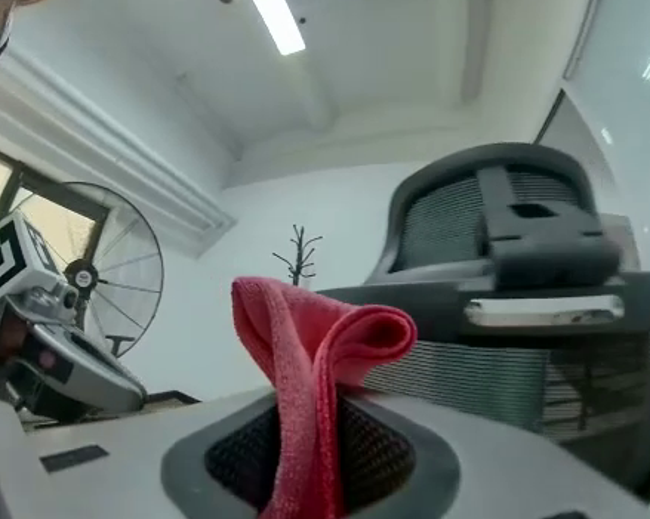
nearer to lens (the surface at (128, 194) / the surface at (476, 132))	The surface at (128, 194).
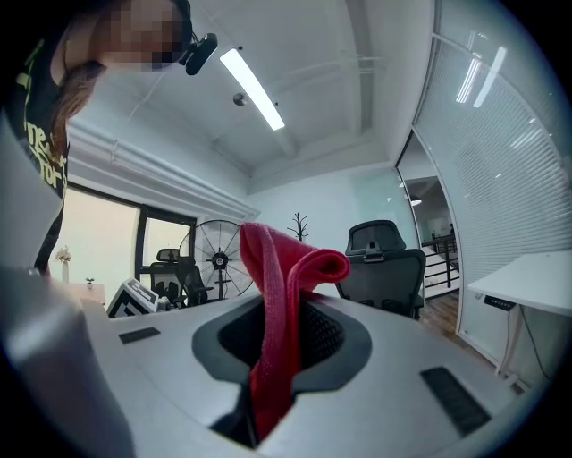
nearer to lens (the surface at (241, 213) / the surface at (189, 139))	The surface at (189, 139).
